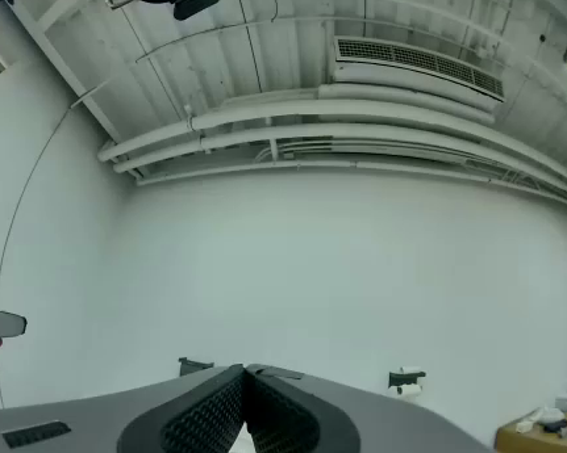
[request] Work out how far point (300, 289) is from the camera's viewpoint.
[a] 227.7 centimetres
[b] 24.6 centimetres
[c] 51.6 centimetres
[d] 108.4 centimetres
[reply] [d]
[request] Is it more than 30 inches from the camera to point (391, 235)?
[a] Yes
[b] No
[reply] [a]
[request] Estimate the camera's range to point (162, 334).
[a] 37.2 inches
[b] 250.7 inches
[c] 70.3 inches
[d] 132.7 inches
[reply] [a]
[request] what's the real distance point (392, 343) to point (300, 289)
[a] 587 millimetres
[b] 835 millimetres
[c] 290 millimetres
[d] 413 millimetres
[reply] [a]
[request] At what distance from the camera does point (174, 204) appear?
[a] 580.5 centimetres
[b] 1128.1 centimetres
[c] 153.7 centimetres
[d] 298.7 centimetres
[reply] [c]
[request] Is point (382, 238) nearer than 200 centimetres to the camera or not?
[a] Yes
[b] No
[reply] [a]
